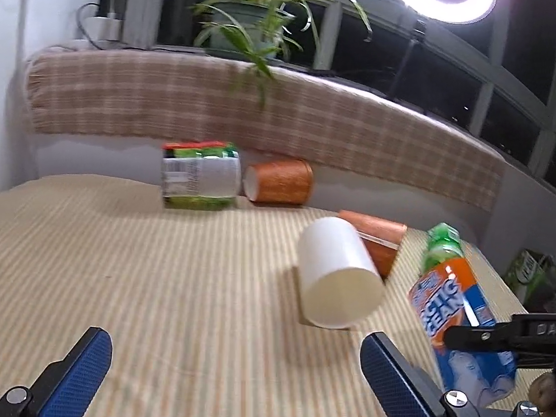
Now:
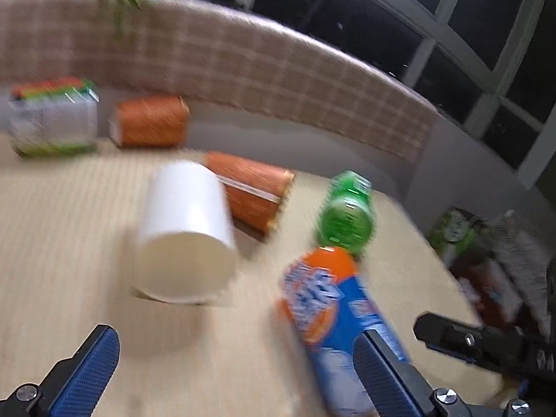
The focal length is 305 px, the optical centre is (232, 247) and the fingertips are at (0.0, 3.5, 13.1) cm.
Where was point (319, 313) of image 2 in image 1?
[448, 319]
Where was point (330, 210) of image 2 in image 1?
[429, 257]
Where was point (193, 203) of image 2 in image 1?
[350, 248]
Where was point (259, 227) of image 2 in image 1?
[383, 271]
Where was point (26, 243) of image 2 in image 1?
[195, 278]
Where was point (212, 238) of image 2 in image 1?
[370, 273]
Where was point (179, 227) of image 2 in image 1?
[347, 264]
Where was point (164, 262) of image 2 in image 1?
[333, 292]
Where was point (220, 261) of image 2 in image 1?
[372, 291]
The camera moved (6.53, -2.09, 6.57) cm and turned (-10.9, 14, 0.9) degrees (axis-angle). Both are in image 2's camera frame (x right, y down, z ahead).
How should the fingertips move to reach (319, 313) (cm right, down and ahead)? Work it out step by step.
Same point in image 1: (448, 319)
Lens distortion: too large to triangulate
Depth by eye: about 20.7 cm
Right of the camera: about 6.2 cm
Down from the camera: about 4.7 cm
From the fingertips = (right, down, depth) - fingertips = (6.2, 4.7, 20.7) - (0.0, 3.5, 13.1) = (6.2, 1.2, 7.6) cm
Would the fingertips close on that exact spot? no
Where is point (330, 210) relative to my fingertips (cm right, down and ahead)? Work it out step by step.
Same point in image 1: (429, 257)
Lens distortion: too large to triangulate
Depth by eye: about 31.3 cm
Right of the camera: about 10.5 cm
Down from the camera: about -4.0 cm
From the fingertips = (right, down, depth) - fingertips = (10.5, -4.0, 31.3) - (0.0, 3.5, 13.1) = (10.5, -7.5, 18.2) cm
Would the fingertips close on that exact spot? no
